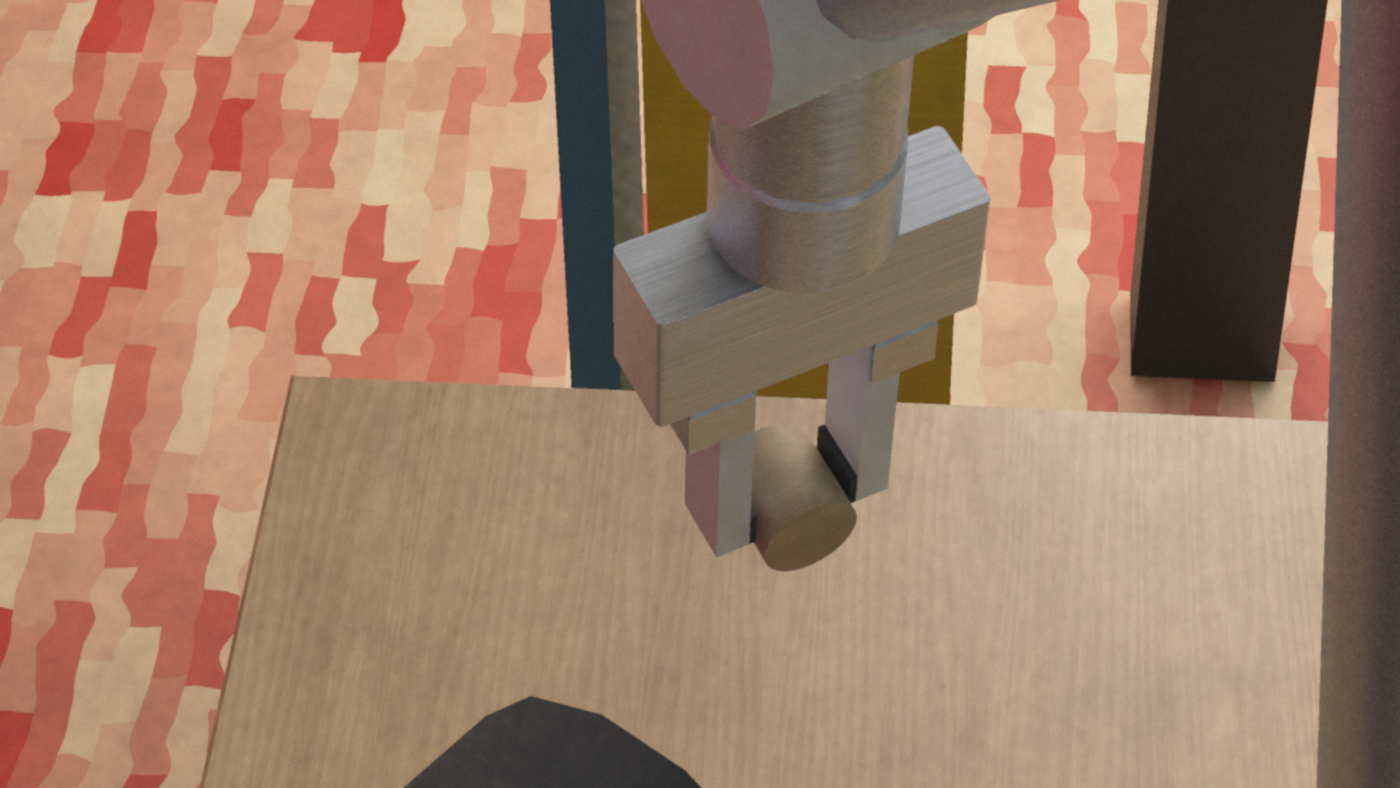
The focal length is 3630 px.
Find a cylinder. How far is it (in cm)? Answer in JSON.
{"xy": [796, 500], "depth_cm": 110.9}
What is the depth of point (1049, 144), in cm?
283.1
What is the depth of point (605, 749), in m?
0.727
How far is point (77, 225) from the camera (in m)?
2.781
